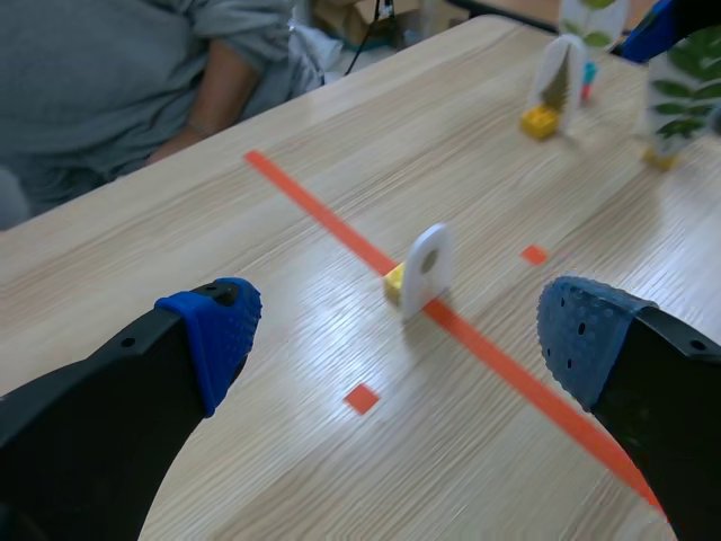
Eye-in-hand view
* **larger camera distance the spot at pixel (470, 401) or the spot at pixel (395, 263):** spot at pixel (395, 263)
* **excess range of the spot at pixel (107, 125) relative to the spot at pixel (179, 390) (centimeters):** 57.9
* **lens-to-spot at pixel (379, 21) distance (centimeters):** 203.5
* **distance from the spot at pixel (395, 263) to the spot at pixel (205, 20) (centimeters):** 49.7
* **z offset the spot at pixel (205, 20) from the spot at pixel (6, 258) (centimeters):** 19.9
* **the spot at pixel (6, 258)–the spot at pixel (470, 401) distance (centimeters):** 46.6
